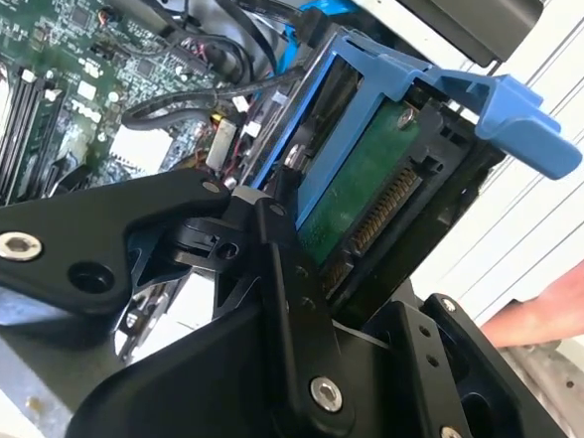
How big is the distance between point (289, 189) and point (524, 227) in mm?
357

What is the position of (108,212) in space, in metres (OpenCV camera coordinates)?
(-0.038, -0.001, 0.082)

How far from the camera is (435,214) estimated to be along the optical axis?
0.097m

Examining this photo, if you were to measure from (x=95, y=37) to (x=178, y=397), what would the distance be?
0.350 metres

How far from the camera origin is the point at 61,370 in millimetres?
63

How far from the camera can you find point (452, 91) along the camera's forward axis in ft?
0.341

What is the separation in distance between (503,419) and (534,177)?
356 millimetres

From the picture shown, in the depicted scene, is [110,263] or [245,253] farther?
[245,253]

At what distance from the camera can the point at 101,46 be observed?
328 millimetres

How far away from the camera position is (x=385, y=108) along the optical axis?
0.394 feet

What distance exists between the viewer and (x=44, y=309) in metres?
0.062

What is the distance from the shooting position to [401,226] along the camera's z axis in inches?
3.95

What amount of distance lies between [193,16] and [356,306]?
0.302 meters

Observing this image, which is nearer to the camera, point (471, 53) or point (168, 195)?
point (168, 195)

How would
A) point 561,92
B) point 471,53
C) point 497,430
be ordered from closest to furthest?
1. point 497,430
2. point 471,53
3. point 561,92

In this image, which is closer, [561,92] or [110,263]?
[110,263]

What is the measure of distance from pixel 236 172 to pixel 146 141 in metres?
0.104

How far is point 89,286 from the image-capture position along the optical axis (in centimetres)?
6.9

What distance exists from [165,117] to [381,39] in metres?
0.115

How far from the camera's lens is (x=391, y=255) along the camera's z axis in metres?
0.103

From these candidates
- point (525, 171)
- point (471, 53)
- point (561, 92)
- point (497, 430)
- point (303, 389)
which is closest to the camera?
point (303, 389)

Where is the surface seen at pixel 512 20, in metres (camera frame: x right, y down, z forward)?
(0.101, -0.091, 0.176)

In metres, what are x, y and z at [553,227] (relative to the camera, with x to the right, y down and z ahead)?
(0.276, 0.009, 0.406)
